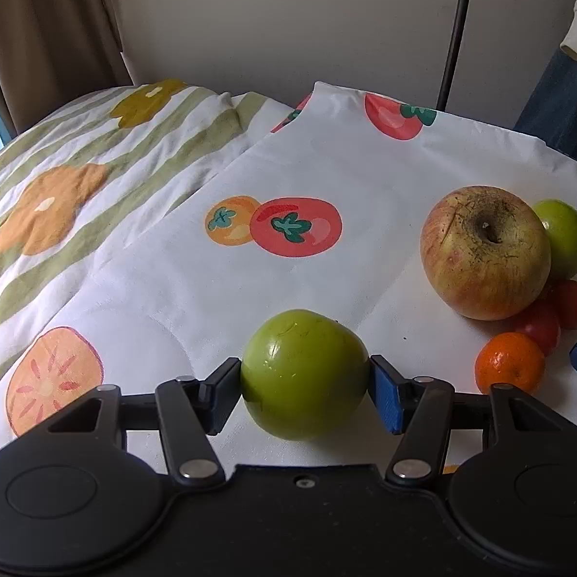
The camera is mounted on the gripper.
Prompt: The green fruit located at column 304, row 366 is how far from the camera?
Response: 12.5 centimetres or so.

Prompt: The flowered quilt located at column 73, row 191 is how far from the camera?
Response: 59.0 centimetres or so.

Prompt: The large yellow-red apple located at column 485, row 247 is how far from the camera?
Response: 15.5 centimetres or so.

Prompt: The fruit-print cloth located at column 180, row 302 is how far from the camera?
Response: 20.9 centimetres or so.

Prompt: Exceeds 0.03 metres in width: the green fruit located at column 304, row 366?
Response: Yes.

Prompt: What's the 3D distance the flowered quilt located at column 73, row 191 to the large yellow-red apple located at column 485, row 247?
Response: approx 71.4 centimetres

